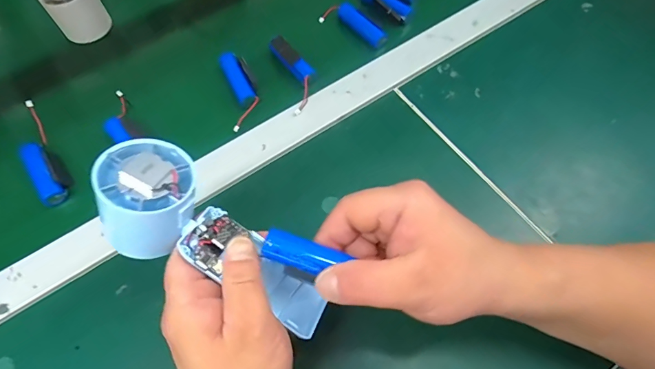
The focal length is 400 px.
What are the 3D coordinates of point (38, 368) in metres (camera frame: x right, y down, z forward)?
(-0.214, 0.136, 0.300)

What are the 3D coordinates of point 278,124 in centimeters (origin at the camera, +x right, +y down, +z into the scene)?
(-4.8, -5.8, 39.2)

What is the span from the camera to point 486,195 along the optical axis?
362 mm

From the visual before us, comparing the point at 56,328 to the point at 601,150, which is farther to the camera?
the point at 601,150

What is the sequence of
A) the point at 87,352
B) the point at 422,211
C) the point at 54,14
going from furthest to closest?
the point at 54,14
the point at 87,352
the point at 422,211

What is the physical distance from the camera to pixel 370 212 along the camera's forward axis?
22.5cm

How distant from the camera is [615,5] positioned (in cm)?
44.3

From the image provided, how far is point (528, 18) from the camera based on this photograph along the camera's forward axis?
1.488 feet

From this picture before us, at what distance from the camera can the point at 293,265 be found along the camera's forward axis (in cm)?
23.1

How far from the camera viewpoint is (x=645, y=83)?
41.0cm

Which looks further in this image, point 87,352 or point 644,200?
point 644,200

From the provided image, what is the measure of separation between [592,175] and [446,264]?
244mm

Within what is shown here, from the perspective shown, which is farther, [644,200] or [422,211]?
[644,200]

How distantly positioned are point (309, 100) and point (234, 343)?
0.257 meters

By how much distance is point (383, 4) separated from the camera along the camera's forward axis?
44.3 cm

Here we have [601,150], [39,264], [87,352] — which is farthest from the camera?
[601,150]

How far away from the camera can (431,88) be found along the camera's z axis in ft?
1.353

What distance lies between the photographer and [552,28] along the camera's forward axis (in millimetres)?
455

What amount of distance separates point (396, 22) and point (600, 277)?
330 millimetres

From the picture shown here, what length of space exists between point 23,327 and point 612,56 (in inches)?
23.66

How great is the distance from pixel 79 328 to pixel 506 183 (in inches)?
14.70

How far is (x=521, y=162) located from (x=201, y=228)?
29.5 cm

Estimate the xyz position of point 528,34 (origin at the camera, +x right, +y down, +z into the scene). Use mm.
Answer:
(224, -168, 452)
